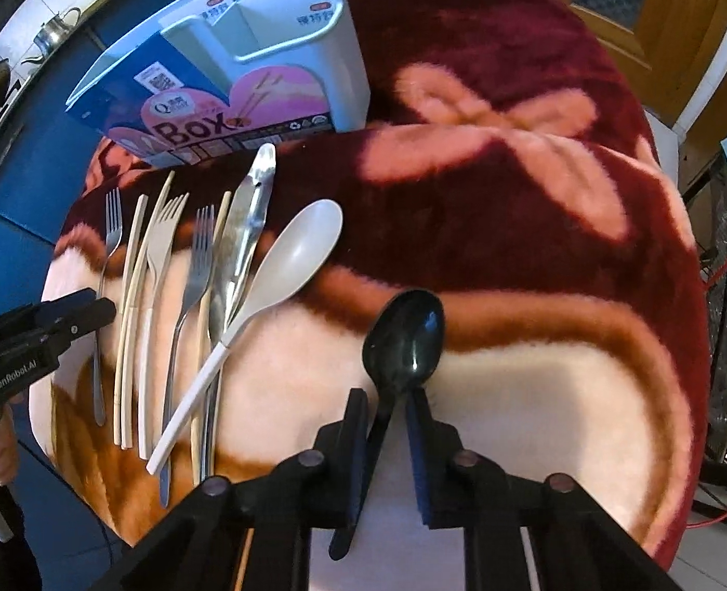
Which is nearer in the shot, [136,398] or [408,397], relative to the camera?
[408,397]

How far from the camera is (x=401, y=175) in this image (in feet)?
0.490

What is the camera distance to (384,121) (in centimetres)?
19.1

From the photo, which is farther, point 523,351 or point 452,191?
point 452,191

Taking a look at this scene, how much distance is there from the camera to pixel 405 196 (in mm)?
145

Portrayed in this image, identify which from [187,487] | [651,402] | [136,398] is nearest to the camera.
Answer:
[651,402]

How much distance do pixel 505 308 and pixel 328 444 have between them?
8.6 cm

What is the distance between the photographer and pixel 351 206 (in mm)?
151

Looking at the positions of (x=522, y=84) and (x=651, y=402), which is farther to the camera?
(x=522, y=84)

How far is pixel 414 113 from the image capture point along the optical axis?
186mm

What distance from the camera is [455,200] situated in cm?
13.9

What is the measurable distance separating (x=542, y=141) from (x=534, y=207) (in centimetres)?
4.6

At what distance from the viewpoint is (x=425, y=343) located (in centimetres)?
11.1

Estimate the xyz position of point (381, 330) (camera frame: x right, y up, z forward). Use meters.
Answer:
(0.006, -0.013, 0.116)

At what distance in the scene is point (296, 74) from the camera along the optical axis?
128 mm

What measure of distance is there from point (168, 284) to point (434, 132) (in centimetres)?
17.4

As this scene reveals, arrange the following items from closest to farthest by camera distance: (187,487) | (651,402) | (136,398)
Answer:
(651,402)
(187,487)
(136,398)

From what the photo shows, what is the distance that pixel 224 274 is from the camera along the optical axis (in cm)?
15.1

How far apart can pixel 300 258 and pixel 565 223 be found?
0.404 ft

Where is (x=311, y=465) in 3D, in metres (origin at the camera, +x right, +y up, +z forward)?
(-0.014, -0.042, 0.072)

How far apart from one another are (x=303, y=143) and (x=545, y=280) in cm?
15.0

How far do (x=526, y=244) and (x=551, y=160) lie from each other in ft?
0.177

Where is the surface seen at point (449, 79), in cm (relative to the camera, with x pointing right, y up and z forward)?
(5.5, 14.9, 17.5)
